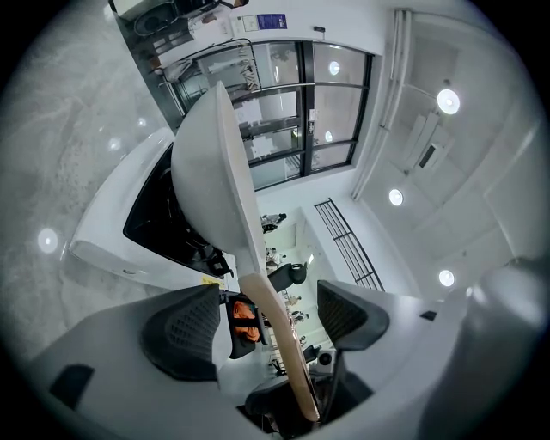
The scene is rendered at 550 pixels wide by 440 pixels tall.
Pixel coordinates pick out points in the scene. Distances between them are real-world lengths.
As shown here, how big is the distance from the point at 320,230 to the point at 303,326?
3.58 m

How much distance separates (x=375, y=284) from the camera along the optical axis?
9.263 feet

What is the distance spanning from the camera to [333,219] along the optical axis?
160.51 inches

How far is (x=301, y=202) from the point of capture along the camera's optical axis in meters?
4.19

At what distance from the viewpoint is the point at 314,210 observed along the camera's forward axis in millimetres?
4360

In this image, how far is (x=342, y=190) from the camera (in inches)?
166.93

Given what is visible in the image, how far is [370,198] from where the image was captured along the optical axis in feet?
12.53

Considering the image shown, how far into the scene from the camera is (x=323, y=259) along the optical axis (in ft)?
12.24

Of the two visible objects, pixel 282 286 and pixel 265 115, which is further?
pixel 265 115

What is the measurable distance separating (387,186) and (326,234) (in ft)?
7.93

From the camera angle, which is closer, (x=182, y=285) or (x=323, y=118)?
(x=182, y=285)

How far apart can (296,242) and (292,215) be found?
1.48 metres

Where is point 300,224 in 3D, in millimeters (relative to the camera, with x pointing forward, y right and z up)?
(4868, 1051, -184)

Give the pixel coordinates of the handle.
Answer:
[277, 331]

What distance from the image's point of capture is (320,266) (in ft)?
13.34

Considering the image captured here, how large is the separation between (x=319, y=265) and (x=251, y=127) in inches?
172.04

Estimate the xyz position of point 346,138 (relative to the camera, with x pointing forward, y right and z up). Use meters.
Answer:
(3.038, 2.107, 2.320)

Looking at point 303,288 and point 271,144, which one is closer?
point 271,144
